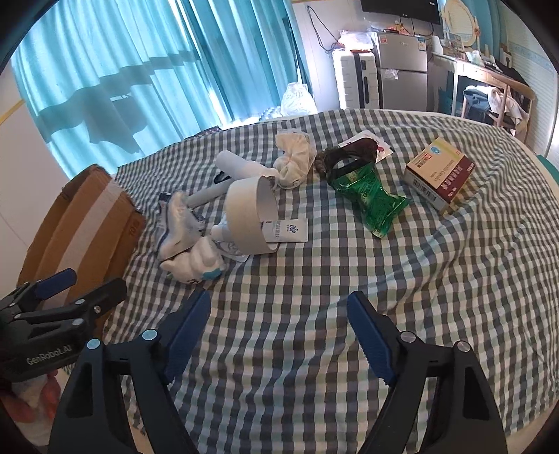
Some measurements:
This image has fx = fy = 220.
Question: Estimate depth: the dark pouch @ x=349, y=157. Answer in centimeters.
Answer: It's roughly 24.1 cm from the lens.

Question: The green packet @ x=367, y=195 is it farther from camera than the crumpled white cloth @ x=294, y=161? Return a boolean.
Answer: False

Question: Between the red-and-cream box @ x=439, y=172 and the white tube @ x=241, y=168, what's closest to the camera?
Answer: Closer: the red-and-cream box

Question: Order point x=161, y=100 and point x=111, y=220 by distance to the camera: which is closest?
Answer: Point x=111, y=220 is closer.

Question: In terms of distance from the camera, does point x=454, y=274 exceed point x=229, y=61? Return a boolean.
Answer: False

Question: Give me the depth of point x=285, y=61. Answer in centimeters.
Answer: Somewhere near 146.0 cm.

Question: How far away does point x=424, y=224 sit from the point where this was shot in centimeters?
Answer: It's 20.9 cm away.

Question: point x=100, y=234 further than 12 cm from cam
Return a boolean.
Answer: True

